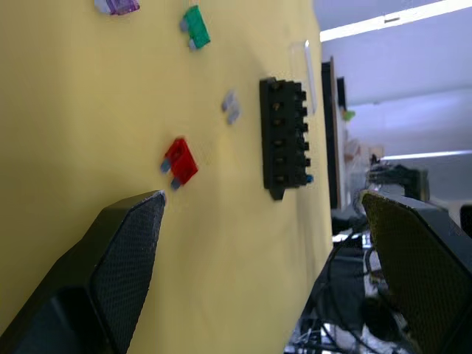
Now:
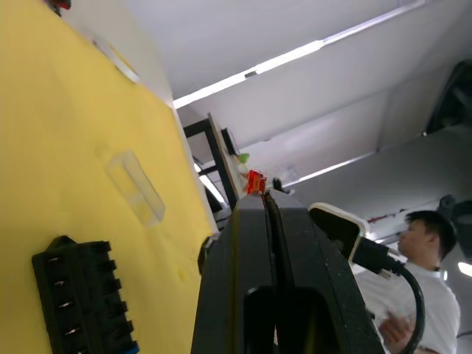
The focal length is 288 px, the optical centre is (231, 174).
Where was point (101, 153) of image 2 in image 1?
[285, 36]
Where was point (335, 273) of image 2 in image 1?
on the gripper
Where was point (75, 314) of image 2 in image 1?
[281, 133]
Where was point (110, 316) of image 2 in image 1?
[297, 148]
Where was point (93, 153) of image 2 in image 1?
[281, 33]
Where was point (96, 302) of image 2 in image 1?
[293, 133]
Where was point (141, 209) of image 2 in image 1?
hidden
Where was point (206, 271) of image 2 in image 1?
on the gripper
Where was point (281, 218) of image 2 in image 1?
on the gripper
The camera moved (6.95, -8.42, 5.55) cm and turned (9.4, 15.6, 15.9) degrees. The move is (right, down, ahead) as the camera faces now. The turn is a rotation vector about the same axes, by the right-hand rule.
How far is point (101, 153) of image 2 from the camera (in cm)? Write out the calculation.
Same point in image 1: (285, 36)
Lens distortion: small
Corrected for the turn = (285, 36) rotated by (-9.4, -15.6, -15.9) degrees = (175, 91)
Parallax in x = 175 - 101 = 74 px
Pixels from centre = 175 - 231 = -56 px
Depth = (focal length * move right - pixels from centre * move ahead) / parallax = (288 * 6.95 - (-56) * 5.55) / 74 = (2001.6 - (-310.8)) / 74 = 2312.4 / 74 = 31.2 cm
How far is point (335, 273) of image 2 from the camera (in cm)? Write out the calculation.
Same point in image 1: it moves with the camera, so can't triangulate
Estimated depth: about 6.1 cm
